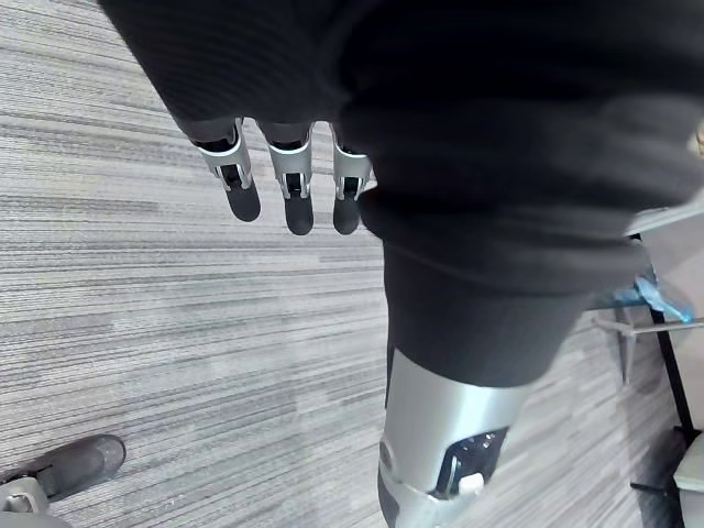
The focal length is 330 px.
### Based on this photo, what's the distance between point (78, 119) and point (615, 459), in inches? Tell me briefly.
Roughly 74.7in.

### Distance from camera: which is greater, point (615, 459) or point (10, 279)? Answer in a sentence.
I think point (615, 459).

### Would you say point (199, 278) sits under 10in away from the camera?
no

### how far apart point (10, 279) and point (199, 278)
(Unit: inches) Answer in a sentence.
My estimate is 9.3in.

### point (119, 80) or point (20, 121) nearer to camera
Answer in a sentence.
Point (20, 121) is in front.

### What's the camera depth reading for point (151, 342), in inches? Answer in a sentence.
I'd say 20.8in.

